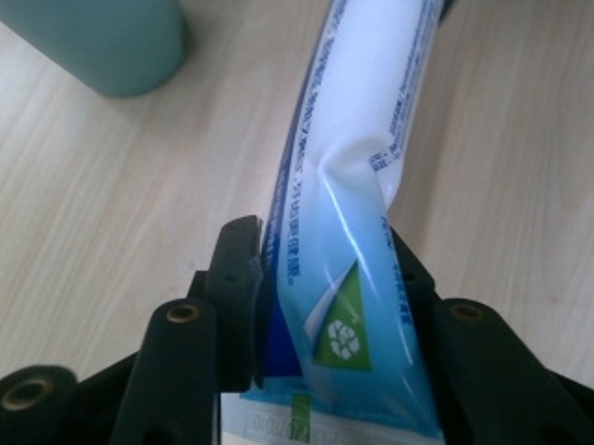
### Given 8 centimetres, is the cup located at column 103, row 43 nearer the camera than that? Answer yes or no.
no

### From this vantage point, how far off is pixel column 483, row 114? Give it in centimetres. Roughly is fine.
I'd estimate 21 centimetres.

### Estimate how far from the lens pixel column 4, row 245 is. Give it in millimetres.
About 210 millimetres from the camera.

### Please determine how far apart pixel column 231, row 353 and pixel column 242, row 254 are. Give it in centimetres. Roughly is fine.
About 2 centimetres, straight-line.

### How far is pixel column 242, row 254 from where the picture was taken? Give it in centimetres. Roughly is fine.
About 9 centimetres from the camera.

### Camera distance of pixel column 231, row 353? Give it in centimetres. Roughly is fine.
I'd say 7 centimetres.

